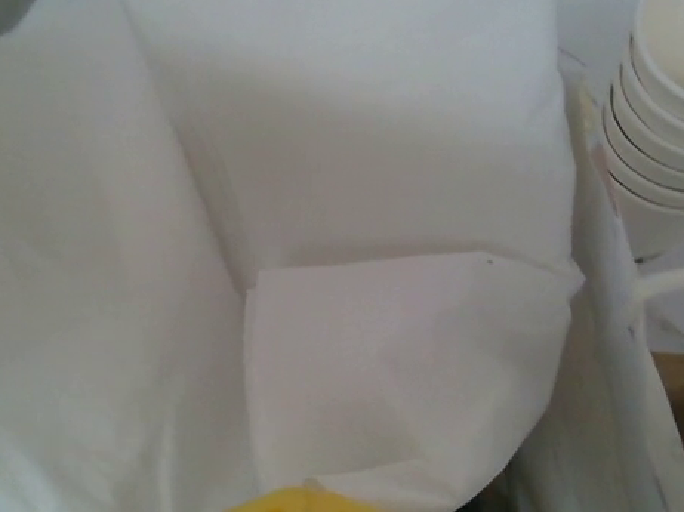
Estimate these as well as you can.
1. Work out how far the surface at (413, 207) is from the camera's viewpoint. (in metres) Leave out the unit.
0.158
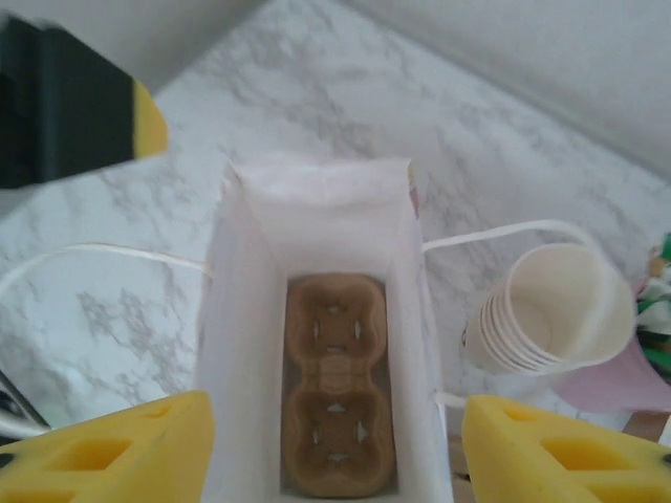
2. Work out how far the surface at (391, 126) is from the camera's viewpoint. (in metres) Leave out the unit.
0.583
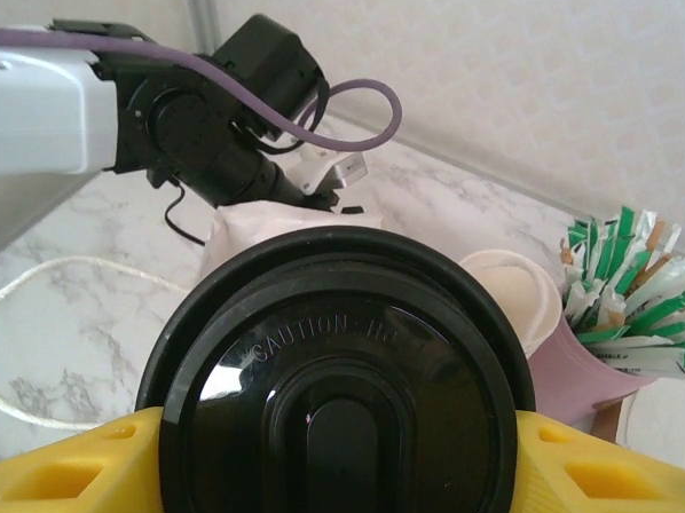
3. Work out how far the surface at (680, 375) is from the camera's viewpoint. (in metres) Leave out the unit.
0.326
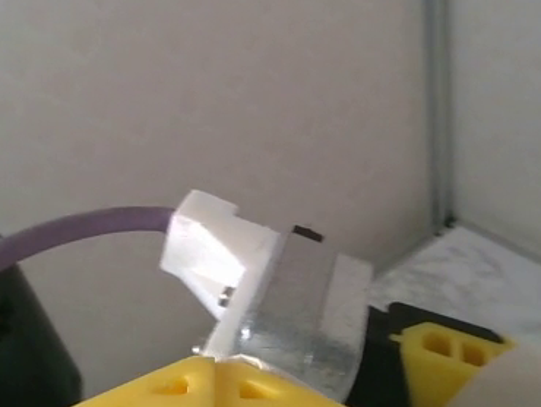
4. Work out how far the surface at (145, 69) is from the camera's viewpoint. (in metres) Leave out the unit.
0.622
